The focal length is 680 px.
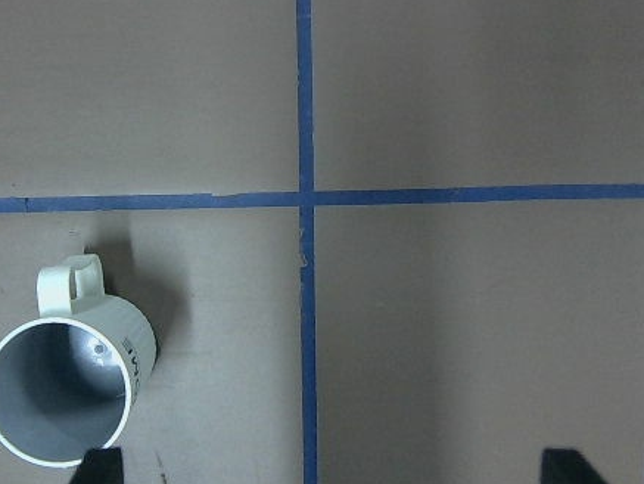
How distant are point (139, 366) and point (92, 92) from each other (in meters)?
0.184

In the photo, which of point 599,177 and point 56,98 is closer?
point 56,98

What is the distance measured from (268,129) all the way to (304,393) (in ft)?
0.602

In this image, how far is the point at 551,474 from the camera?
0.145 meters

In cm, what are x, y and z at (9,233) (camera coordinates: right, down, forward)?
(-21.3, -0.5, 45.2)

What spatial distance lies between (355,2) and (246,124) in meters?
0.108

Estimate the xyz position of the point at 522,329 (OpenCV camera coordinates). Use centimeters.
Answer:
(13.7, 6.0, 48.3)

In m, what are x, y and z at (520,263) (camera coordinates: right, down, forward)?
(0.135, 0.014, 0.478)

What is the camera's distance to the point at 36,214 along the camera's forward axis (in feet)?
1.483

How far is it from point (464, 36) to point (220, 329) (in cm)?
25.7

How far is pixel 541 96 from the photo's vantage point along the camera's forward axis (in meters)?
0.466

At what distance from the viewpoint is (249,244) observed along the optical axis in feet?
1.523

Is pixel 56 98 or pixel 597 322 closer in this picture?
pixel 56 98

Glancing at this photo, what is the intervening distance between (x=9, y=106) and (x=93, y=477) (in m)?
0.379

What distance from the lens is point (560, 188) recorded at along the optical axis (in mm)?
474

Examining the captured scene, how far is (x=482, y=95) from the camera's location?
46.4cm

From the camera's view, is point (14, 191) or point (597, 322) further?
point (597, 322)

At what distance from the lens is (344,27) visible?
452 mm

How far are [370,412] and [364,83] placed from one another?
22.6cm

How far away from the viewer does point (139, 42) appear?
44.4 cm

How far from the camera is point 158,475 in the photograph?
0.478 metres
